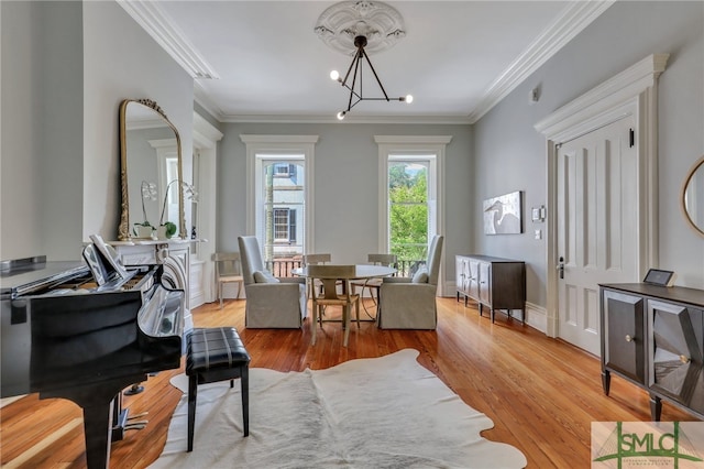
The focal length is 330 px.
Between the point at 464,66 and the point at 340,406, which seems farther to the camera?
the point at 464,66

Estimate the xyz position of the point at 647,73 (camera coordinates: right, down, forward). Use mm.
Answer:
(2099, -1145, 2361)

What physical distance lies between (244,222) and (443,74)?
3.78 meters

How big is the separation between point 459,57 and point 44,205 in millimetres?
4142

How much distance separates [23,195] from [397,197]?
4.77 m

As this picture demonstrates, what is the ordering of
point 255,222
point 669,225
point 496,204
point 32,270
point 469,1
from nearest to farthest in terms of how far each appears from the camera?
point 32,270 → point 669,225 → point 469,1 → point 496,204 → point 255,222

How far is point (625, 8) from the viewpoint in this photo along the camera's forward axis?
262cm

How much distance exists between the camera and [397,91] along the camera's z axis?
470 centimetres

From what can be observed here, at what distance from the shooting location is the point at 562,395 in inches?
91.3

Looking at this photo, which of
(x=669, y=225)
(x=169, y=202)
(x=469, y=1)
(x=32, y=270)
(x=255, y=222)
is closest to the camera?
(x=32, y=270)

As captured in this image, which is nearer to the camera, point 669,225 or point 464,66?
point 669,225

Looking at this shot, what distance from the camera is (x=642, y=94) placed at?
2432 mm

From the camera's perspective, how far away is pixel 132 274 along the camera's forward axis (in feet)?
6.79

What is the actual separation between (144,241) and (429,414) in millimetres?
2644

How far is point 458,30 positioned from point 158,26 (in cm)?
287

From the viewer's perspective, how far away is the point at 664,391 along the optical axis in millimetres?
1848

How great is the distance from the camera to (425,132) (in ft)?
18.9

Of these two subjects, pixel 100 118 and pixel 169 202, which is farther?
pixel 169 202

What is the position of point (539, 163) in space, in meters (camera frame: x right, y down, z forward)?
(2.16, -0.82, 3.82)

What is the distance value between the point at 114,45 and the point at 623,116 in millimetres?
4141

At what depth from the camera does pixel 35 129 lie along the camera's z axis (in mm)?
2367

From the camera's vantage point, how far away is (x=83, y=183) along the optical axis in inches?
94.4

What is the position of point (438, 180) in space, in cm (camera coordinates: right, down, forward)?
(149, -94, 574)
